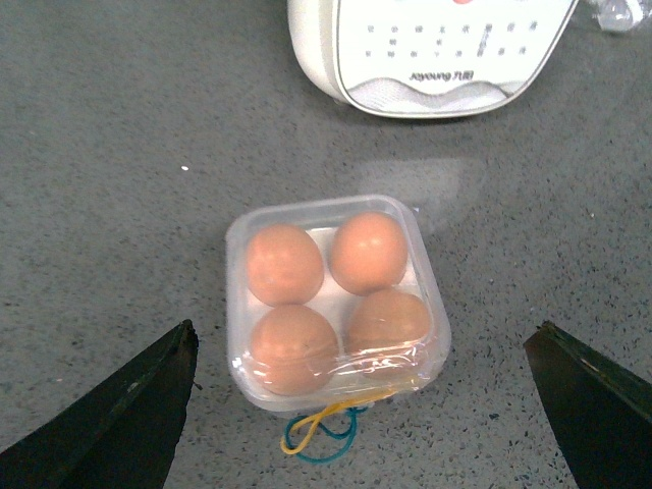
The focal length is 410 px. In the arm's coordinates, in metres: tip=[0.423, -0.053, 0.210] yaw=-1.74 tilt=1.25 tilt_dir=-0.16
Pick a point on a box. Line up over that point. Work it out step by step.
Box: pixel (336, 301)
Going straight down, the gripper lands at: (348, 469)
Gap right in the picture ≈ -0.005 m
Gap up in the picture ≈ 0.059 m
Picture right, in the arm's axes = (cos(yaw), sin(yaw)) = (cos(-1.74), sin(-1.74)) = (-0.168, -0.986)
Picture up, in the arm's axes = (-sin(yaw), cos(yaw)) = (0.986, -0.168)
Move = gap right · picture right + gap up · picture up = -0.005 · (-0.168, -0.986) + 0.059 · (0.986, -0.168) = (0.059, -0.005) m
Target = tip + move = (0.423, -0.053) + (0.059, -0.005) = (0.482, -0.058) m
Length of the move = √(0.059² + (-0.005)²) = 0.059 m
Lined up before the move (within 0.02 m)? 0.059 ≥ 0.02, so no
